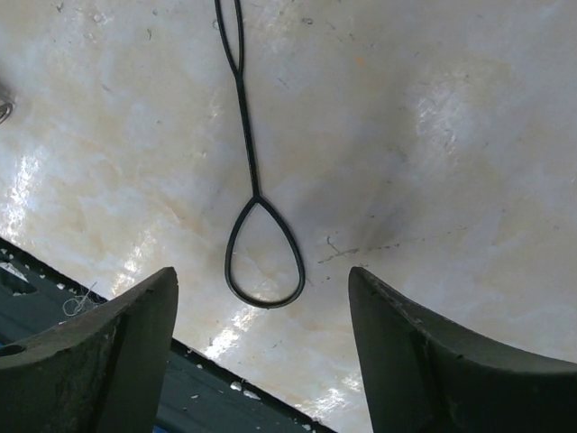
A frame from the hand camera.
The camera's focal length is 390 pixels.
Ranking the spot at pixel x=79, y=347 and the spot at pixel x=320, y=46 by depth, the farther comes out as the spot at pixel x=320, y=46.
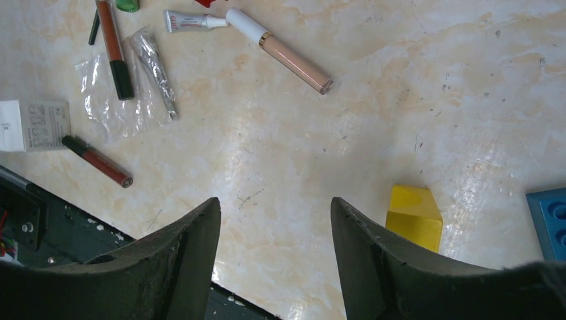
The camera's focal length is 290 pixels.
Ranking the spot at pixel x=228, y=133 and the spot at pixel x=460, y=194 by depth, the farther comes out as the spot at pixel x=228, y=133.
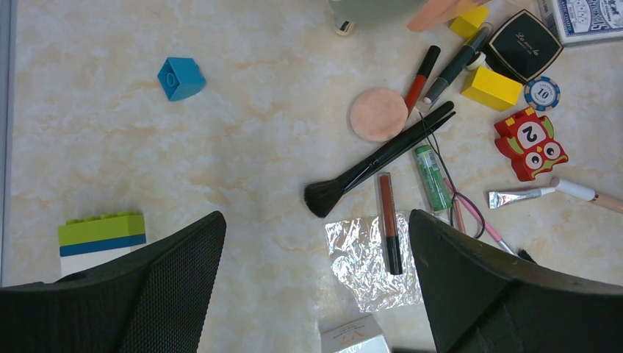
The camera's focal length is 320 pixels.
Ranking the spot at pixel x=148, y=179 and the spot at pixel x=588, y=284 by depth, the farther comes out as the spot at pixel x=148, y=179.
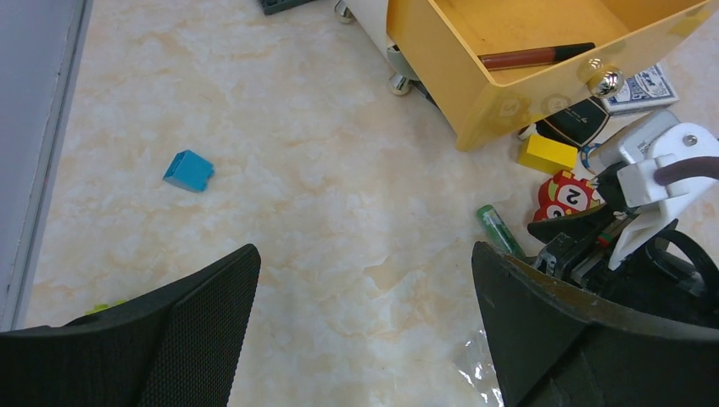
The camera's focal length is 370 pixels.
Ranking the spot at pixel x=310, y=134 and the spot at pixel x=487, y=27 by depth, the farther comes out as the spot at pixel x=310, y=134.
